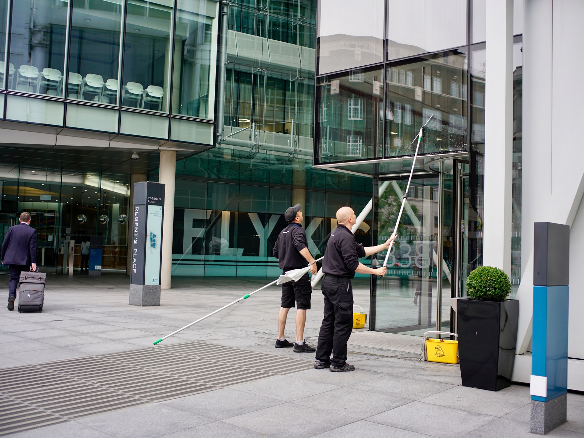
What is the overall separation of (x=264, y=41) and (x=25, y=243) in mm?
14185

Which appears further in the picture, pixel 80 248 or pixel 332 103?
pixel 80 248

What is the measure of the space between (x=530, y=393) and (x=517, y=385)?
5.76ft

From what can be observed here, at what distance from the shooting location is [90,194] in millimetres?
26144

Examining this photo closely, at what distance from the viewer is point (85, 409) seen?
4813 millimetres

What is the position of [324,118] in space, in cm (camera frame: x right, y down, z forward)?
(59, -182, 989)

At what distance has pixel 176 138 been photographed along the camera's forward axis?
59.8 ft

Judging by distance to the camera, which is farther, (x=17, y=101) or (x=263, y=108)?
(x=263, y=108)

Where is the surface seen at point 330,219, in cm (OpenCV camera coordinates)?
(220, 4, 3097)

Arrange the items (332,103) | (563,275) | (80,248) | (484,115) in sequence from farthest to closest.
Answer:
1. (80,248)
2. (332,103)
3. (484,115)
4. (563,275)

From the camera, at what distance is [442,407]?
4974 mm

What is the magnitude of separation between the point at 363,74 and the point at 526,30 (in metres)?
3.20

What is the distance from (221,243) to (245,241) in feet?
4.27

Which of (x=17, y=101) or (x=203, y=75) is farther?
(x=203, y=75)

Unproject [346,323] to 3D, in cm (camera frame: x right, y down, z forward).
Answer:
(64, 123, 646)

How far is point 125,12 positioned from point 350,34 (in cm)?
1117

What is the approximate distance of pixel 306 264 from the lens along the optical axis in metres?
7.61

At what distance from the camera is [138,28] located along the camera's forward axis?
60.0 feet

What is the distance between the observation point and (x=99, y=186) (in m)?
26.2

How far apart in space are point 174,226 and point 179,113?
9487 mm

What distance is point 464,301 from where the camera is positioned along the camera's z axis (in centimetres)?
593

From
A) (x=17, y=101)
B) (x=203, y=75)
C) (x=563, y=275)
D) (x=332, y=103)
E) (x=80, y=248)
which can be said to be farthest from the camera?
(x=80, y=248)

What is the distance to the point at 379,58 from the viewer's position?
9.11 metres
